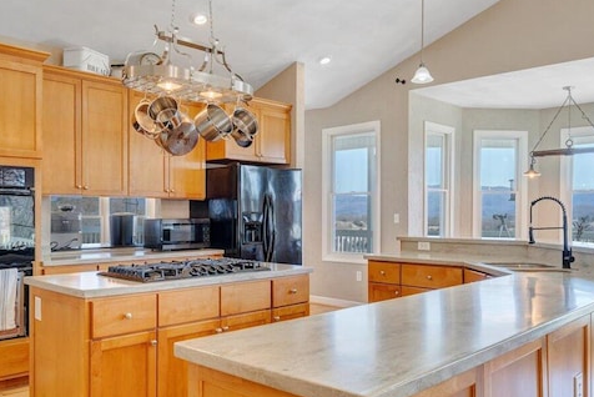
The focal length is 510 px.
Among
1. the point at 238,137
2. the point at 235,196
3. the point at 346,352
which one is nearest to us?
the point at 346,352

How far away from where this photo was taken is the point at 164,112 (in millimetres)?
2687

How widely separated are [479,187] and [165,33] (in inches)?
216

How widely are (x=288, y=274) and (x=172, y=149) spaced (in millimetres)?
1052

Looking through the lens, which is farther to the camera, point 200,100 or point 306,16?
point 306,16

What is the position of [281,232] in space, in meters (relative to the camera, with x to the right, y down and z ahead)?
(-0.16, 0.35, 5.17)

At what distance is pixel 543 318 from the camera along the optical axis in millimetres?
1612

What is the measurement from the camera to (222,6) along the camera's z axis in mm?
4475

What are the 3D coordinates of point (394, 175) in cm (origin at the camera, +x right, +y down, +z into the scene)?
(120, -28, 618)

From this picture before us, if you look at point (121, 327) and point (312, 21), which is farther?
point (312, 21)

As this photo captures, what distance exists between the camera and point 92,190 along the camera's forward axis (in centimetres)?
439

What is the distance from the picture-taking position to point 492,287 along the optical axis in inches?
89.1

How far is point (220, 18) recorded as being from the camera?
4619 mm

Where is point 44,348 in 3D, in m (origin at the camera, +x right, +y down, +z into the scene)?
(-1.32, 0.79, 2.66)

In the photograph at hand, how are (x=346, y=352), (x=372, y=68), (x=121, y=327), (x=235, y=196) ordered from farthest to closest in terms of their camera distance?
(x=372, y=68)
(x=235, y=196)
(x=121, y=327)
(x=346, y=352)

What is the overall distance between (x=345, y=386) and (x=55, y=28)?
168 inches

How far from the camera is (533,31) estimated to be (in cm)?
511

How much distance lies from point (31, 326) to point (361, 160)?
4670 millimetres

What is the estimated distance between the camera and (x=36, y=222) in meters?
3.81

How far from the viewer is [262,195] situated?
16.5 ft

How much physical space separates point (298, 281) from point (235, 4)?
8.42ft

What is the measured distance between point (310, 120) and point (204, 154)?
92.9 inches

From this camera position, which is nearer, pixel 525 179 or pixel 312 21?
pixel 312 21
